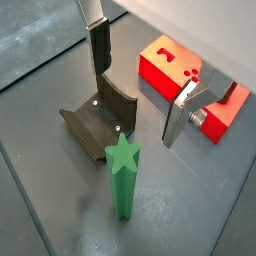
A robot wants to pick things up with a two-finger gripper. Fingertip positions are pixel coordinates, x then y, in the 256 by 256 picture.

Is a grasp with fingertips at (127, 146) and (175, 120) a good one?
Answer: No

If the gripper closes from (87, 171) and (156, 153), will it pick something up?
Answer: Yes

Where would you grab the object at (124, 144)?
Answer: [[98, 169], [148, 169]]

